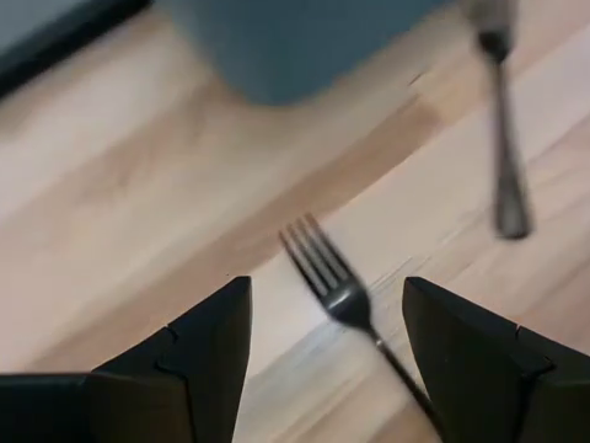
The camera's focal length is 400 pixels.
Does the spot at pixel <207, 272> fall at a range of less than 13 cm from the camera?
No
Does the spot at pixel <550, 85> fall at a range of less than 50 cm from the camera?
Yes
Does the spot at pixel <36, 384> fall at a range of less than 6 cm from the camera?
Yes
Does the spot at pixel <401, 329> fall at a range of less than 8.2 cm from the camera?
No
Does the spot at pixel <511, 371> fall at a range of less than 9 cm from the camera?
Yes
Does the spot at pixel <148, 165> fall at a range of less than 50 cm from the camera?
Yes
